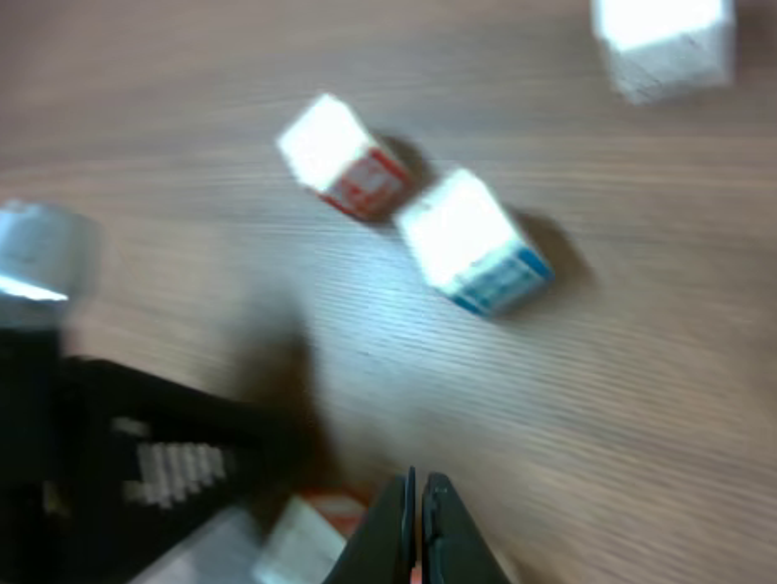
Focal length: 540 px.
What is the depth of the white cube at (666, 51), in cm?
15.1
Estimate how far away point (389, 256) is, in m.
0.217
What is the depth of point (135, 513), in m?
0.155
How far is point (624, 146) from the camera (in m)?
0.180
